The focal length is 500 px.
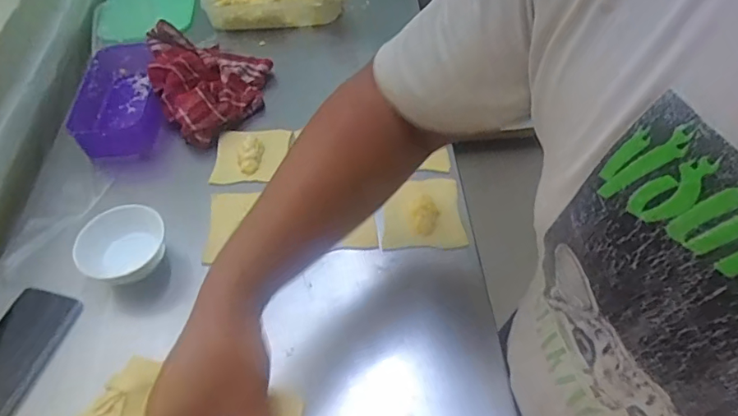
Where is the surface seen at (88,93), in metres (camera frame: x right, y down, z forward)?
(-0.432, -0.176, 0.772)

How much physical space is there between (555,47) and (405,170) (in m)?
0.21

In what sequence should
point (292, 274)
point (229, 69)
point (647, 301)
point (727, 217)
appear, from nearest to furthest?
point (727, 217), point (647, 301), point (292, 274), point (229, 69)

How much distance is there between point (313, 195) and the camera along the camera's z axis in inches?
15.98

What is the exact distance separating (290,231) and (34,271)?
41.0cm

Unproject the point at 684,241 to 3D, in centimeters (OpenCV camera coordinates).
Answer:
(14.9, 1.6, 23.7)

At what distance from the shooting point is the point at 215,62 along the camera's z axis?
81.2 centimetres

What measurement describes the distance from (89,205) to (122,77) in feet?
0.86

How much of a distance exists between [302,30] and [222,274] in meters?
0.68

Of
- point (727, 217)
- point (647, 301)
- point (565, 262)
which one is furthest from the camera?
point (565, 262)

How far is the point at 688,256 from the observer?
23.8 centimetres

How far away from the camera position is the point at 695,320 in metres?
0.25

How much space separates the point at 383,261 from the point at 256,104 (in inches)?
13.31

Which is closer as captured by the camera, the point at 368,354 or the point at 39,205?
the point at 368,354

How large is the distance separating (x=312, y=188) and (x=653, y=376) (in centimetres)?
26.4

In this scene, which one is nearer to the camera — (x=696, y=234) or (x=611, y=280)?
(x=696, y=234)

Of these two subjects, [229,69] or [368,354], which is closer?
[368,354]

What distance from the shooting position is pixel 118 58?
0.81 metres

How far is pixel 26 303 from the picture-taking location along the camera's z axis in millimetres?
601

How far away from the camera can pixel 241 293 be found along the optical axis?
1.166 ft

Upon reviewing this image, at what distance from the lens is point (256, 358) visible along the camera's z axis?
0.35 metres

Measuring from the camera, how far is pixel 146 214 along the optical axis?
1.970ft

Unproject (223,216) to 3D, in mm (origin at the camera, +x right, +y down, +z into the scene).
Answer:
(-186, 11, 641)
